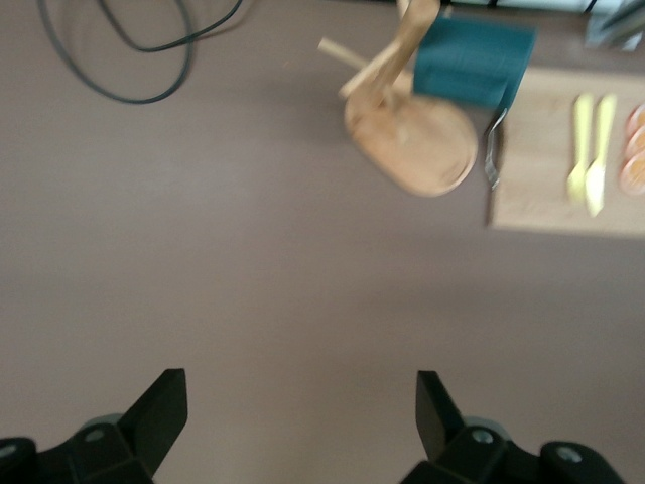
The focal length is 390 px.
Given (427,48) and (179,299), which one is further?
(179,299)

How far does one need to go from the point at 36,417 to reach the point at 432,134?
2.561 ft

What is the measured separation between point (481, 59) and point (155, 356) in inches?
23.95

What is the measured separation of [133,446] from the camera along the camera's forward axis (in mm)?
113

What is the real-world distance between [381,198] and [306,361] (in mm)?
289

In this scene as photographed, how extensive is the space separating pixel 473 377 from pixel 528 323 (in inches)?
5.05

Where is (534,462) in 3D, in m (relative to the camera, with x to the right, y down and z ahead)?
(0.054, 0.056, 0.100)

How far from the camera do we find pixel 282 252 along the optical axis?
2.024 feet

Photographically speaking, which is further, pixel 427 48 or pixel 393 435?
pixel 393 435

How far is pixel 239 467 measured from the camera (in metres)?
0.65

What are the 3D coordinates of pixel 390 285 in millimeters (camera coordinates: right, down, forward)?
(104, 63, 628)

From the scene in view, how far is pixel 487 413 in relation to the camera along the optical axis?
2.149 feet

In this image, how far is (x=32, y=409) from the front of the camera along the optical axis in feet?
2.07

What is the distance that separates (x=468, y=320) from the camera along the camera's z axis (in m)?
0.64

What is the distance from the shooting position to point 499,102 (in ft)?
1.27

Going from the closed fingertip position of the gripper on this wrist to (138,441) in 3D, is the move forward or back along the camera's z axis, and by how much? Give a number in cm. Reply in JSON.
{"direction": "back", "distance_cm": 5.0}

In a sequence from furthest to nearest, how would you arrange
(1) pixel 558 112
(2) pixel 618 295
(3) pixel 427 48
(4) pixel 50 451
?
(2) pixel 618 295, (1) pixel 558 112, (3) pixel 427 48, (4) pixel 50 451

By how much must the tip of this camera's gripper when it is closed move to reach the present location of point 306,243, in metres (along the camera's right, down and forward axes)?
(-0.019, -0.067, 0.452)

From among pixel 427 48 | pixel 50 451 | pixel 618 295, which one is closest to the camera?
pixel 50 451

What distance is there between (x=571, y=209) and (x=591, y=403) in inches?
13.25

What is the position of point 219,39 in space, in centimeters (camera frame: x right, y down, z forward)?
(-15.9, -30.9, 58.0)

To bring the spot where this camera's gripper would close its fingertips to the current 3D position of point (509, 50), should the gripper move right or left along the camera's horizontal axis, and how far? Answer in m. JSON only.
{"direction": "right", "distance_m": 0.174}

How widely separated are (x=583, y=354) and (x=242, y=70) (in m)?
0.72

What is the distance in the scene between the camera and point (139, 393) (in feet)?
2.08

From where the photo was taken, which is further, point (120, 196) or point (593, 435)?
point (593, 435)

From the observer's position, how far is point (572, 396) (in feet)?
2.15

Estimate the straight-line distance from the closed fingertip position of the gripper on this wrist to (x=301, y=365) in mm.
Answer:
492
